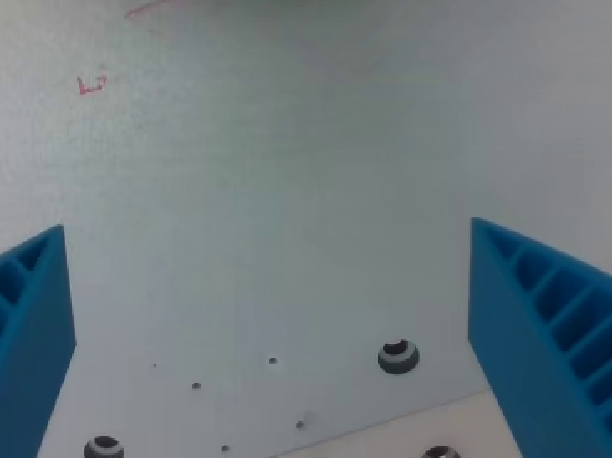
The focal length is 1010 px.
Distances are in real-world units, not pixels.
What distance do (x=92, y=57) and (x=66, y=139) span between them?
1.15 inches

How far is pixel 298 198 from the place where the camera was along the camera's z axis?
33.8 centimetres

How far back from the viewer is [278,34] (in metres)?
0.313

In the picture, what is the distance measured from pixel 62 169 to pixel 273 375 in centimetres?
10.7

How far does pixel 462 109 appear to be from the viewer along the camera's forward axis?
0.327 meters

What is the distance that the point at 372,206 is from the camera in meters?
0.341

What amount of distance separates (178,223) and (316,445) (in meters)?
0.104

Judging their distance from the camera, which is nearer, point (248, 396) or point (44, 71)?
point (44, 71)

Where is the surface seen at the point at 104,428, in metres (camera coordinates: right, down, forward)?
(-0.074, 0.073, 0.374)

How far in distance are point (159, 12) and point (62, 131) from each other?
51 mm

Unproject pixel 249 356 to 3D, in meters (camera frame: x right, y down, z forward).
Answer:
(-0.020, 0.046, 0.364)

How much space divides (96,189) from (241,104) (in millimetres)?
57

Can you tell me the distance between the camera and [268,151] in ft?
1.081

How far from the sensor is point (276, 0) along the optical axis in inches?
12.12

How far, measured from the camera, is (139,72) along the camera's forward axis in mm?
315

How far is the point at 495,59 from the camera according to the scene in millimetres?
320

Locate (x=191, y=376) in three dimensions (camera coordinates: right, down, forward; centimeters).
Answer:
(-4.1, 5.3, 36.6)

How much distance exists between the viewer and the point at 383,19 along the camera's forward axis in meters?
0.312

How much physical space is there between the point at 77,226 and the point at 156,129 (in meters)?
0.044

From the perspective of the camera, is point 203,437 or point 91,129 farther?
point 203,437
